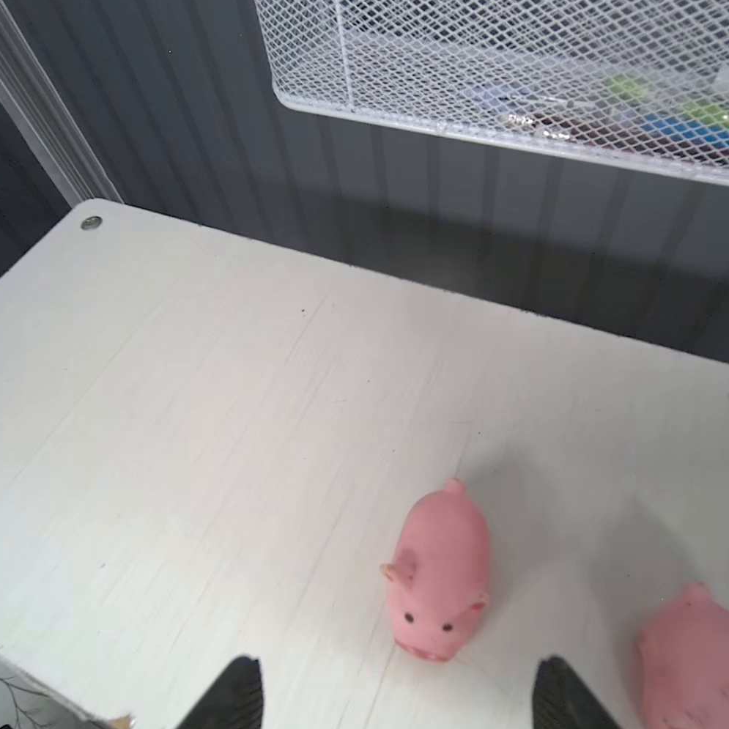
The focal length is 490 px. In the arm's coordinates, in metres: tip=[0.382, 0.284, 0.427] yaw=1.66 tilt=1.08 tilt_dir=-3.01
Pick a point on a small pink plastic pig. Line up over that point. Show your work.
Small pink plastic pig: pixel (437, 573)
Spot straight below the gripper: (412, 714)
Offset right in the picture ≈ 0.009 m
Offset up in the picture ≈ 0.031 m
Picture right, in the arm's axes = (cos(yaw), sin(yaw)) = (cos(1.66), sin(1.66)) = (-0.089, 0.996)
Picture up, in the arm's axes = (-sin(yaw), cos(yaw)) = (-0.996, -0.089)
Move = offset right × picture right + offset up × picture up = 0.009 × (-0.089, 0.996) + 0.031 × (-0.996, -0.089) = (-0.032, 0.006) m
New position = tip + move = (0.382, 0.284) + (-0.032, 0.006) = (0.350, 0.290) m
Length of the move = √((-0.032)² + 0.006²) = 0.033 m
Lined up already (within 0.02 m)? 0.033 ≥ 0.02, so no
